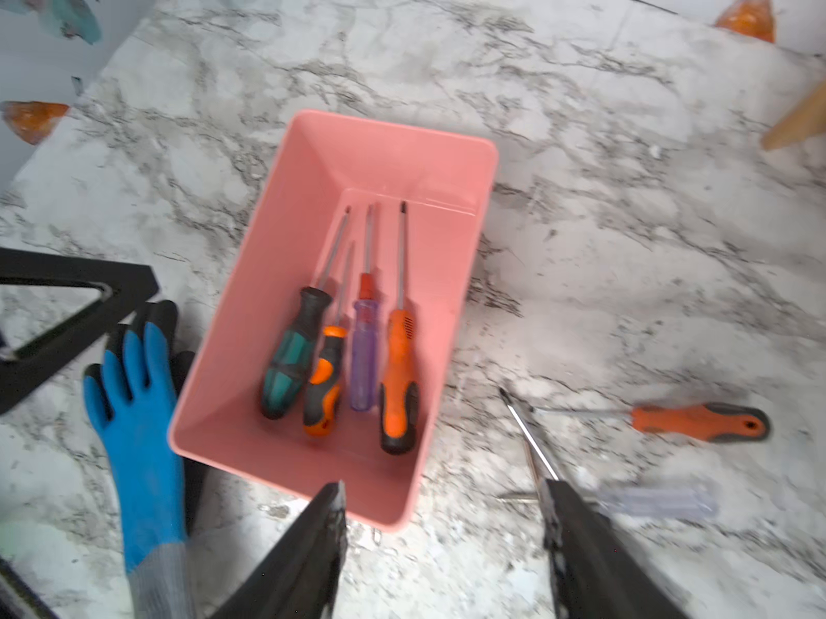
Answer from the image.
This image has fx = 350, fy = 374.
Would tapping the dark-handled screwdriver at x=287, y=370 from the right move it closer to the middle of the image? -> no
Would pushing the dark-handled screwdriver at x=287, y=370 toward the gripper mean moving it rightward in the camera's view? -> yes
